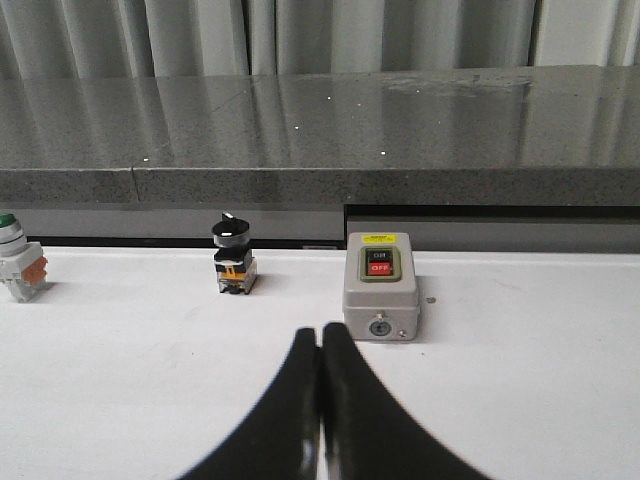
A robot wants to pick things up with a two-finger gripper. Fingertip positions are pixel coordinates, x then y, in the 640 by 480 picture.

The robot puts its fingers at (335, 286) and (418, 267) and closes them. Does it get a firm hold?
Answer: Yes

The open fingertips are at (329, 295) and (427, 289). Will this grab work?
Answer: Yes

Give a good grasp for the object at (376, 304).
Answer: [[333, 287], [424, 289]]

